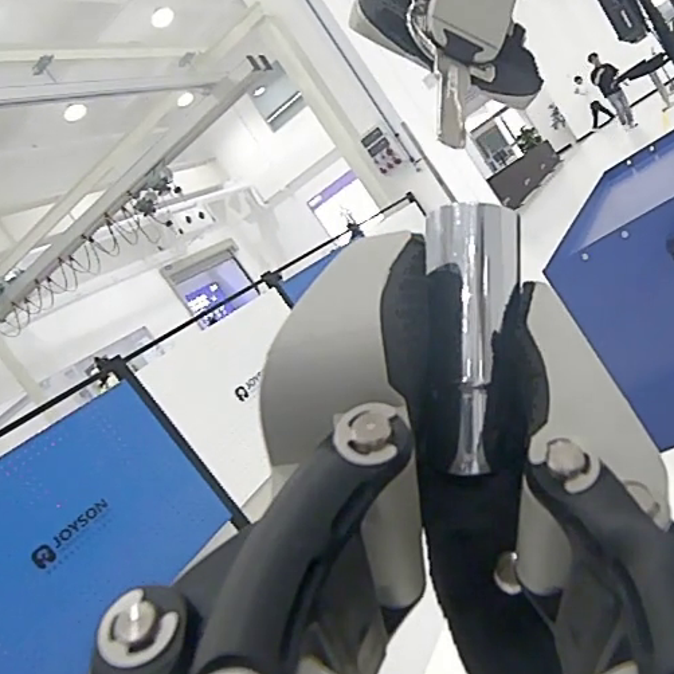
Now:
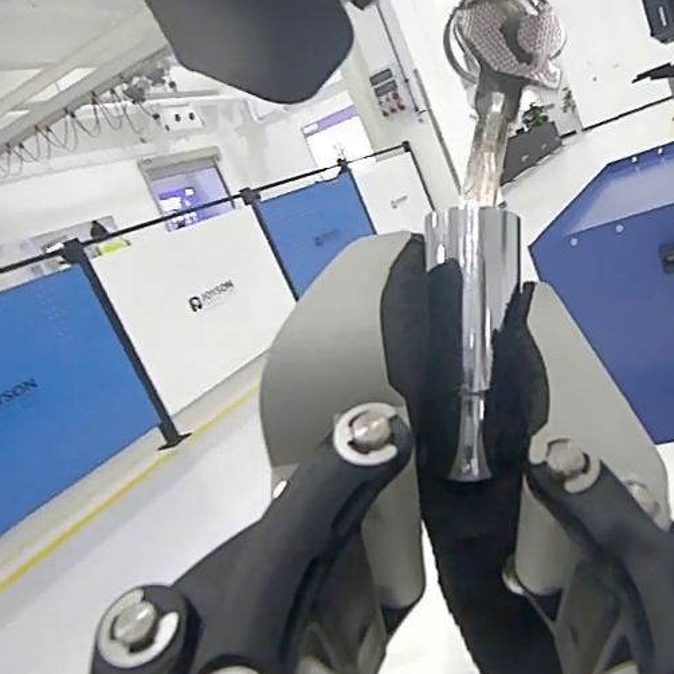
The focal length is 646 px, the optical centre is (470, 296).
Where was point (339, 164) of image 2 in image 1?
[349, 229]
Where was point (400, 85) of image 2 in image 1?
[392, 140]
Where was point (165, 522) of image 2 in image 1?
hidden
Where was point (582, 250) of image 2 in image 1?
[592, 262]
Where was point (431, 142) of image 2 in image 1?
[431, 186]
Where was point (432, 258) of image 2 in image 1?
moved
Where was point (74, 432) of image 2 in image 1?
[151, 543]
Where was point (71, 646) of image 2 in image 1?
out of view
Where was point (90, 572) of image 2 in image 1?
out of view
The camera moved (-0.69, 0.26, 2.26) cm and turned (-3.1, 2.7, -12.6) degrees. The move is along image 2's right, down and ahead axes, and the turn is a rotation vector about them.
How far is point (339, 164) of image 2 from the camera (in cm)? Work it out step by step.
Same point in image 1: (349, 229)
Lens distortion: small
Without the rotation = (349, 229) rotated by (3.1, -2.7, 12.6) degrees = (338, 164)
Shift in x = 338 - 339 = -1 px, too small to triangulate
Depth by eye ≈ 559.6 cm
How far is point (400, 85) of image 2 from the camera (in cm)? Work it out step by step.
Same point in image 1: (392, 140)
Lens distortion: small
Without the rotation = (392, 140) rotated by (3.1, -2.7, 12.6) degrees = (400, 85)
Shift in x = 400 - 400 = 0 px, too small to triangulate
Depth by eye ≈ 579.8 cm
